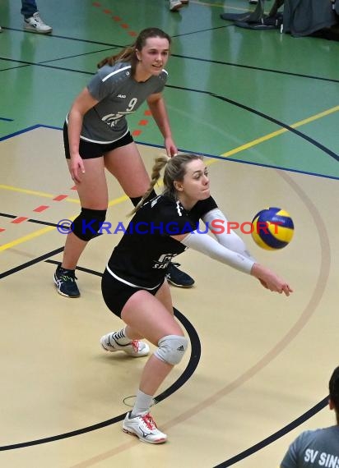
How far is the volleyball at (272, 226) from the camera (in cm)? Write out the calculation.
Edge pixels: (272, 207), (272, 250)
Actual size ≈ 21.8 cm
Size in pixels = 250 - 207 = 43 px
Focal length ≈ 1870 px
Depth = focal length * actual size / size in pixels = 1870 * 21.8 / 43 = 948.0 cm
